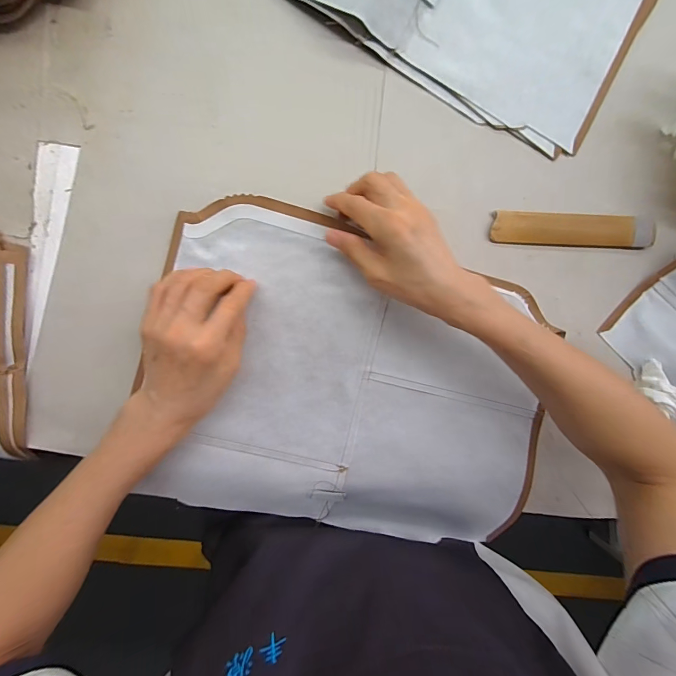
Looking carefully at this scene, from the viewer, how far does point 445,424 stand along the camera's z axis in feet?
1.153

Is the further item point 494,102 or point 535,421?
point 535,421

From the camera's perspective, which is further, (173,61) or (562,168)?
(562,168)

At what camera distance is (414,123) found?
0.330m

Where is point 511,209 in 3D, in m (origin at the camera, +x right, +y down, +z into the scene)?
(0.173, -0.128, 0.344)

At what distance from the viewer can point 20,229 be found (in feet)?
0.991

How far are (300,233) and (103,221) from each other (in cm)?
17.3

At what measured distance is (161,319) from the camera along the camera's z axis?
0.859 ft

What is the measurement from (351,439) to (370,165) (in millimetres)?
265

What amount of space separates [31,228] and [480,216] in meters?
0.416

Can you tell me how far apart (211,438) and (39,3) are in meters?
0.402

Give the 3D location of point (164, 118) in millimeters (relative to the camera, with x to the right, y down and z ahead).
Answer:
(-153, -195, 306)

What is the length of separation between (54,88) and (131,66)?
0.228 feet

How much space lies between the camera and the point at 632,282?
366mm

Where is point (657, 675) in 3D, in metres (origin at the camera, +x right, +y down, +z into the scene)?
(0.180, 0.190, 0.194)

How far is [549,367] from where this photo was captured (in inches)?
10.51

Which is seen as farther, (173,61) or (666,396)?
(666,396)

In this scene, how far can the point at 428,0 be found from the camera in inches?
12.05

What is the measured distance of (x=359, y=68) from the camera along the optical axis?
31.9 cm

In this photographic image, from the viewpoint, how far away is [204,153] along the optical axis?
31.3 cm

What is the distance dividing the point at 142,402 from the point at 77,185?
202 mm
